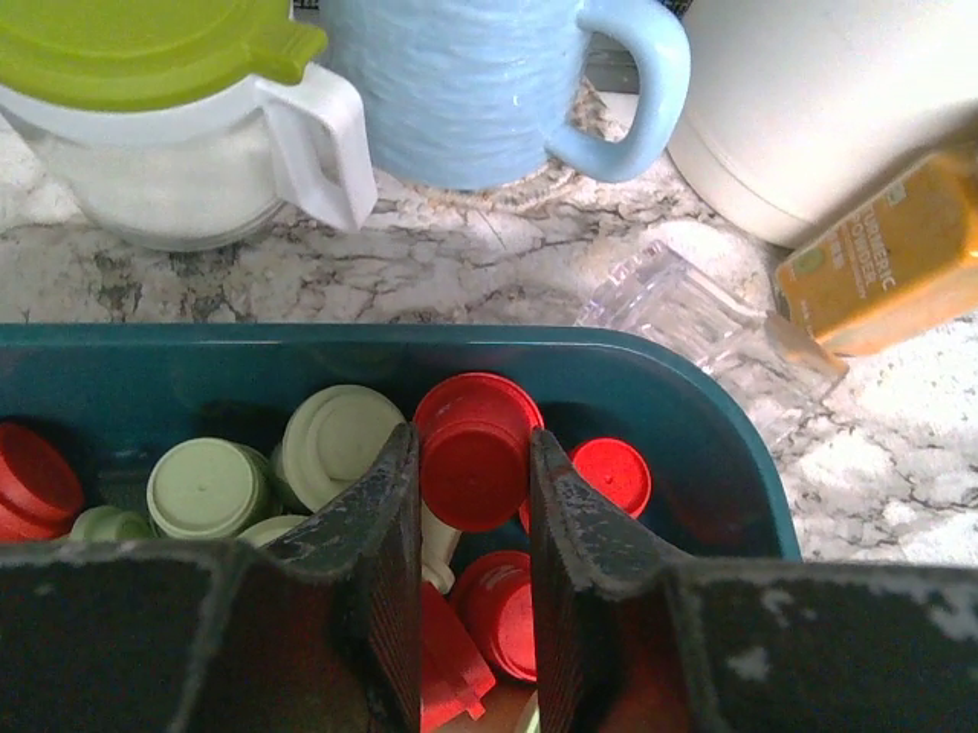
With respect to the gripper, is the dark teal storage basket at (116, 393) located on the left or on the right?
Answer: left
Along the gripper's forward direction, how far do the fingertips have left to the dark teal storage basket at (116, 393)?
Answer: 0.8 cm
